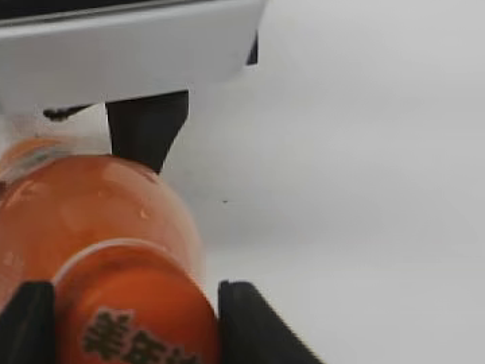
**Can you tell me the distance from the gripper's fingers to the orange cap at (139, 354)?**
1.3 cm in a straight line.

